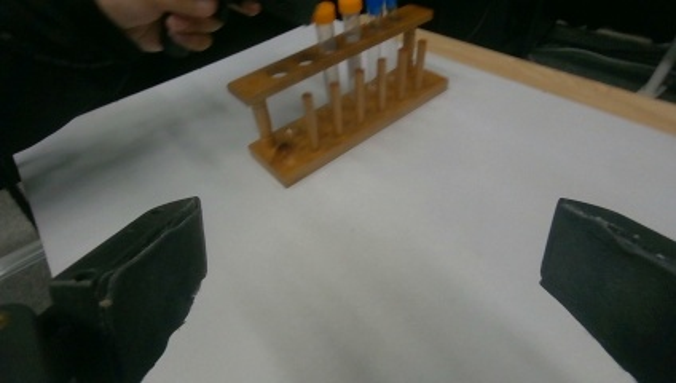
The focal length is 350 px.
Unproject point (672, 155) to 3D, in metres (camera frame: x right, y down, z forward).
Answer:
(0.303, -0.032, 0.312)

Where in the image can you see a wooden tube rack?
(343, 88)

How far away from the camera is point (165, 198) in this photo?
33.0 centimetres

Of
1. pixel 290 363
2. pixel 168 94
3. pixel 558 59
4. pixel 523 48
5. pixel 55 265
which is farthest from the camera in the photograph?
pixel 558 59

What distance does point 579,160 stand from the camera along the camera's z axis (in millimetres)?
318

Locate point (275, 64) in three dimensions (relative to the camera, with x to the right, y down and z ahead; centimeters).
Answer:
(-5.7, -11.6, 31.8)

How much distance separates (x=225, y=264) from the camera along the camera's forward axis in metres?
0.272

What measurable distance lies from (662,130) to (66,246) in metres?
0.596

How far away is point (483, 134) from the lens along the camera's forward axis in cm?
35.6

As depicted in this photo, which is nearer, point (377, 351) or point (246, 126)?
point (377, 351)

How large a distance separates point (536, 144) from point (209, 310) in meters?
0.328

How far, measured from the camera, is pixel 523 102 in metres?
0.389

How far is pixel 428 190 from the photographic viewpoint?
30.9cm

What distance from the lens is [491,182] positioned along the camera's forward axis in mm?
308

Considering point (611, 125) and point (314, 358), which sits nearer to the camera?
point (314, 358)

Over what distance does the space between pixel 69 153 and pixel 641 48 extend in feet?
7.340

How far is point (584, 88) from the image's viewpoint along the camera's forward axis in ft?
1.426

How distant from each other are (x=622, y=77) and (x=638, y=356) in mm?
1927
